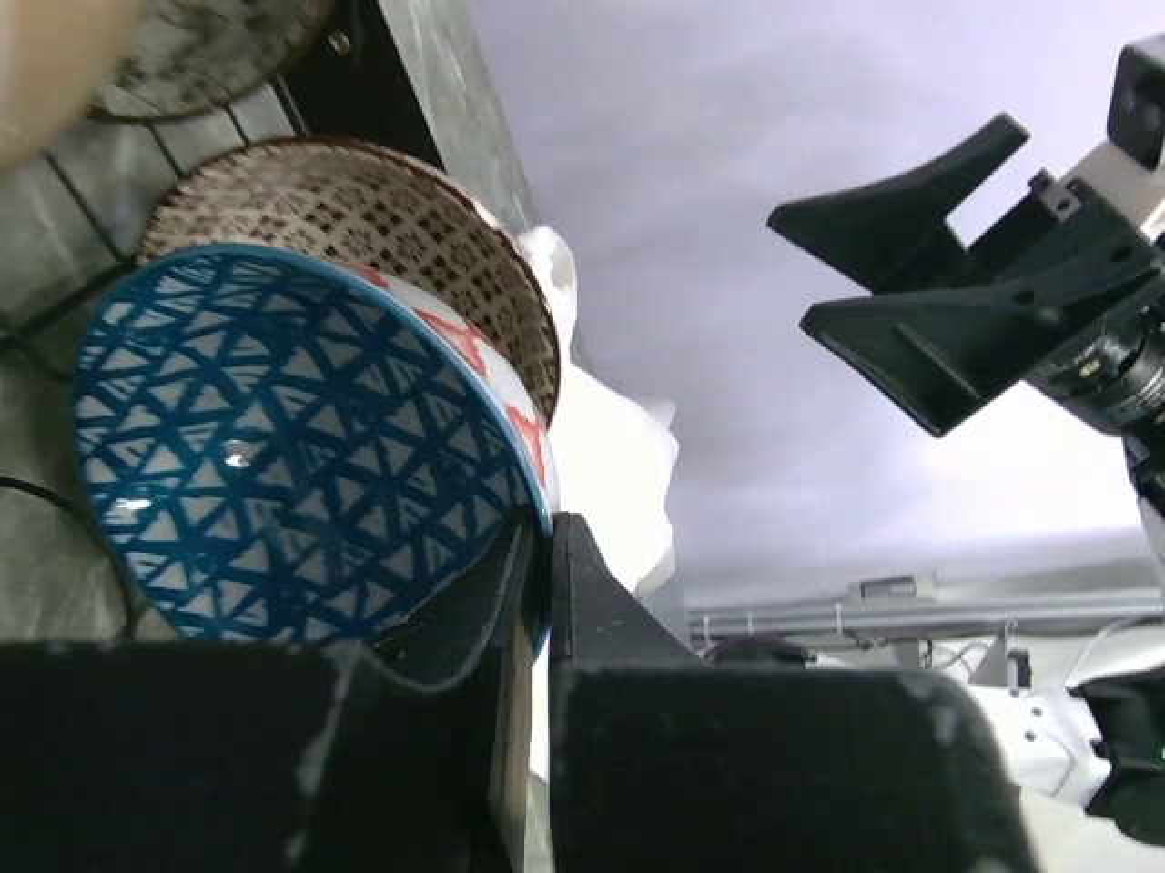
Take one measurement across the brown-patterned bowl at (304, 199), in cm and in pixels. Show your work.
Real size ≈ 9.2 cm
Edge pixels: (189, 176), (552, 318)
Size in the image = √((552 - 189)² + (318 - 176)²) = 390 px
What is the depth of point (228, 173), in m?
0.170
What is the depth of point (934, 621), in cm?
83.2
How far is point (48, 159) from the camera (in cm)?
18.8
